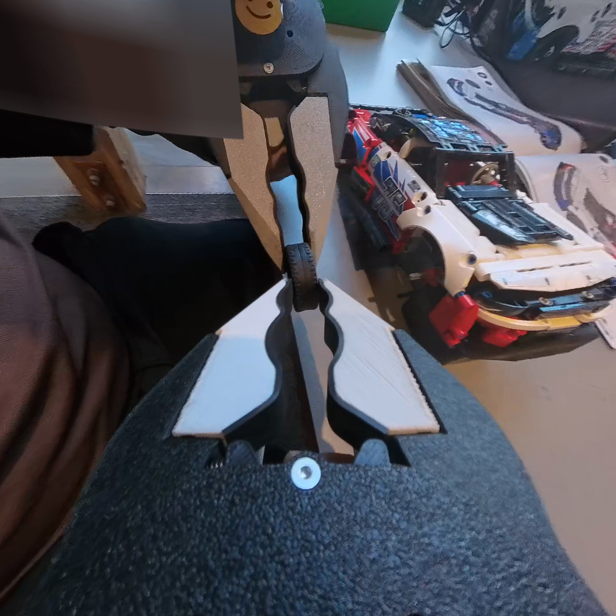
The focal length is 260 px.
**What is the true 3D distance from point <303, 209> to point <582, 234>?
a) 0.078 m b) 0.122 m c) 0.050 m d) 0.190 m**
d)

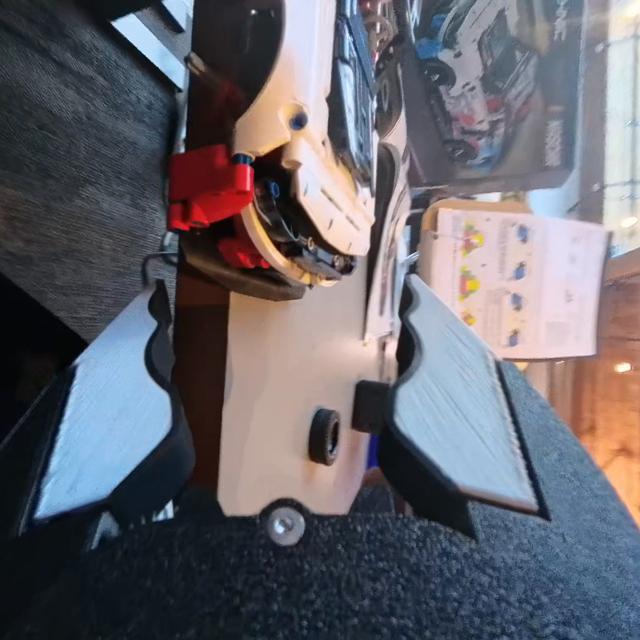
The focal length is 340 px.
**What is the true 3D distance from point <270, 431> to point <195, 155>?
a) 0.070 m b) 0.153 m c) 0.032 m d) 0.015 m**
b)

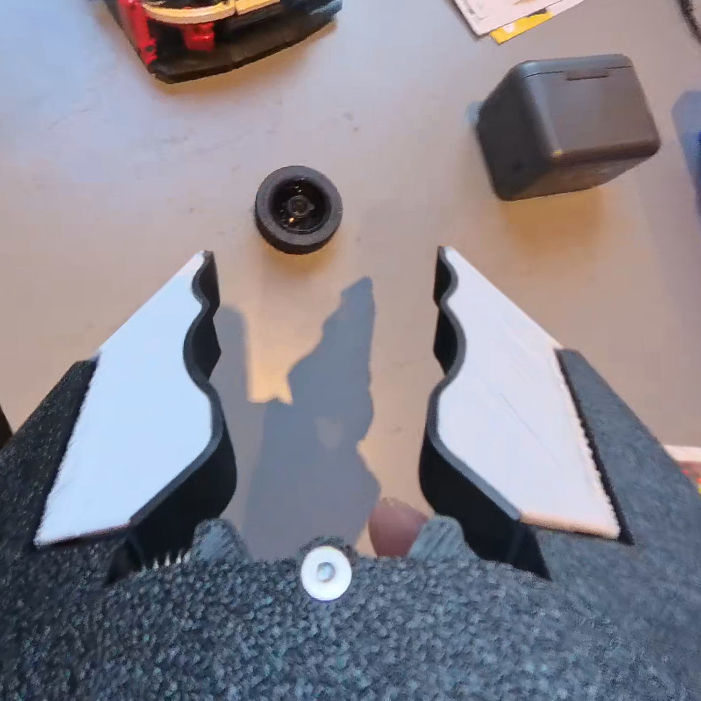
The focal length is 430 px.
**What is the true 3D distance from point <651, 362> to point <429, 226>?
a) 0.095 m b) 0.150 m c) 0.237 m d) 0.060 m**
b)

